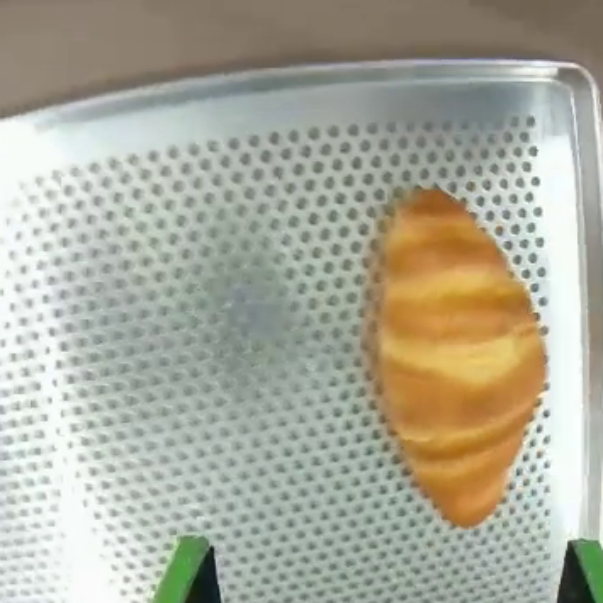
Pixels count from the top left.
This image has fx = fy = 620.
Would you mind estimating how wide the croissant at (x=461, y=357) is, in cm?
Best guess: 7 cm.
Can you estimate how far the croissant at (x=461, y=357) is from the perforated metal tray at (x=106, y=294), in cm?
roughly 14 cm
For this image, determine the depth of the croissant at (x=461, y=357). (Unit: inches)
9 in or so.
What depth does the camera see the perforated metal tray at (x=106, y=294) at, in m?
Maybe 0.23 m.
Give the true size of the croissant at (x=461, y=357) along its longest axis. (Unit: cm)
14 cm end to end.
